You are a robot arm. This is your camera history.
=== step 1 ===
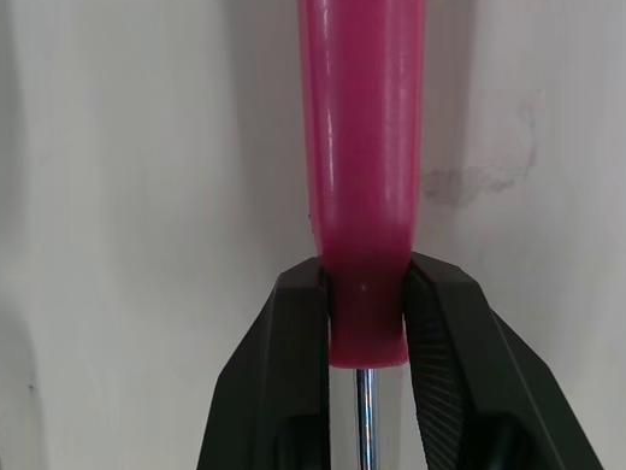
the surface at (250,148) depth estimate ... 3.8 in
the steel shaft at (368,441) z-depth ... 4.1 in
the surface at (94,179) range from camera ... 4.0 in
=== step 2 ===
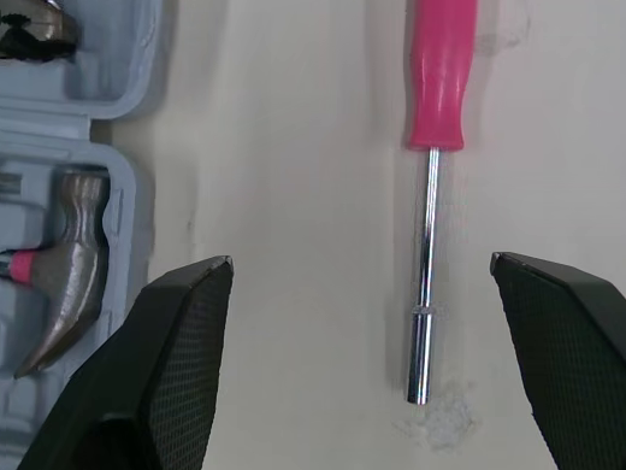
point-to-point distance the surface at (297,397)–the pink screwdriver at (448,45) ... 5.2 in
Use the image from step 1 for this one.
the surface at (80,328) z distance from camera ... 4.6 in
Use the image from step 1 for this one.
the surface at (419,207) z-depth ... 3.6 in
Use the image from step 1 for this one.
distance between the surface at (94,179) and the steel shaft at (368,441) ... 3.3 in
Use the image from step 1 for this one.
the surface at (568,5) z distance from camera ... 3.2 in
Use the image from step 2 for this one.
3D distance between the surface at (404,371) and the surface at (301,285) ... 1.9 in
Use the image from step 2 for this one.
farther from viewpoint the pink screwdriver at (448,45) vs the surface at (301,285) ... the surface at (301,285)
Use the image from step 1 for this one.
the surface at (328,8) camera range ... 2.9 in
